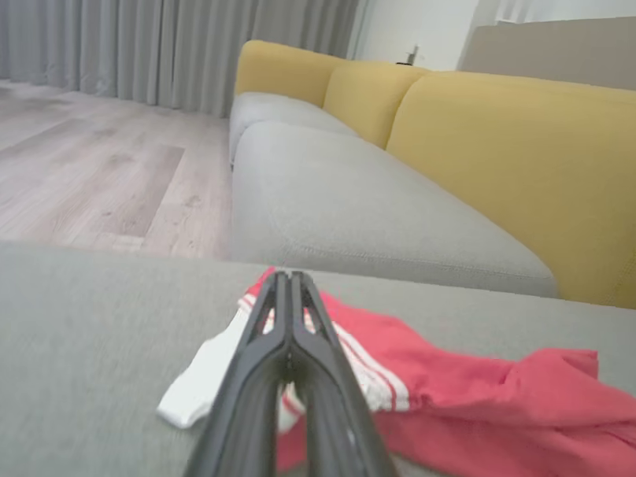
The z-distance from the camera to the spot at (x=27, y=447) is 18 centimeters.
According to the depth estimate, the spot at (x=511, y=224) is 93 centimeters from the camera.
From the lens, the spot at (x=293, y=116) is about 176 centimeters away.
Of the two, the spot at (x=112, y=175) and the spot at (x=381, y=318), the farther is the spot at (x=112, y=175).
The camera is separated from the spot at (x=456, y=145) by 120 centimeters.
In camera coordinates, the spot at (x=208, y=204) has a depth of 155 centimeters.
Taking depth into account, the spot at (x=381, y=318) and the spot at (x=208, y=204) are 135 centimeters apart.
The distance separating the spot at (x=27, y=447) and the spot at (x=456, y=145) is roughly 123 centimeters.
